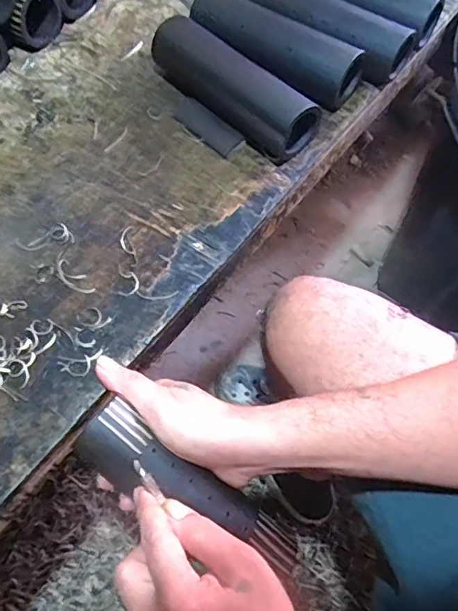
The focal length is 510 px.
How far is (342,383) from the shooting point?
42.1 cm

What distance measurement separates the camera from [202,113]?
498 millimetres

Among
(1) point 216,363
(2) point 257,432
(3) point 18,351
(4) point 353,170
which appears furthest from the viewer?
(4) point 353,170

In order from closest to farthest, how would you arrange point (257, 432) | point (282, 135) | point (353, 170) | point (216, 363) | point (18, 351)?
point (257, 432)
point (18, 351)
point (282, 135)
point (216, 363)
point (353, 170)

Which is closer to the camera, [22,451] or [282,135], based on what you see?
[22,451]

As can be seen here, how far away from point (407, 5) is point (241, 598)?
1.693ft

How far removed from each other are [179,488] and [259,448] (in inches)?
2.44

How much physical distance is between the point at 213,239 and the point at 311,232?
0.64 meters

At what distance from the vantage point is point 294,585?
0.78 metres

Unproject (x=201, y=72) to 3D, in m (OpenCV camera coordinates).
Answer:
(-0.026, -0.218, 0.475)

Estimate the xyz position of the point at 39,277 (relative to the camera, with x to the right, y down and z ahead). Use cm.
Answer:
(-16.0, -2.4, 43.0)

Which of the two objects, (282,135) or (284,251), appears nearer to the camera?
(282,135)

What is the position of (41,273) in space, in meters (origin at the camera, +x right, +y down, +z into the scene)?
(-0.159, -0.027, 0.432)

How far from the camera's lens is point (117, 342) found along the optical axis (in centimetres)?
40.6

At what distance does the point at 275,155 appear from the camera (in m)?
0.47

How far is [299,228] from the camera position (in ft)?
3.45

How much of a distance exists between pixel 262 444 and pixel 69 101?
1.276ft

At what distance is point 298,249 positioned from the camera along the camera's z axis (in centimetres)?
102.4

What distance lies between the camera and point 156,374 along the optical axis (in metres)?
0.89

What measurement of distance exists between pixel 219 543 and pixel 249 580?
29mm

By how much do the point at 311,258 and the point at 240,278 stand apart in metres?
0.15

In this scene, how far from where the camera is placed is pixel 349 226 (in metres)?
1.07

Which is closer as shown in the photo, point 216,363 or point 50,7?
point 50,7
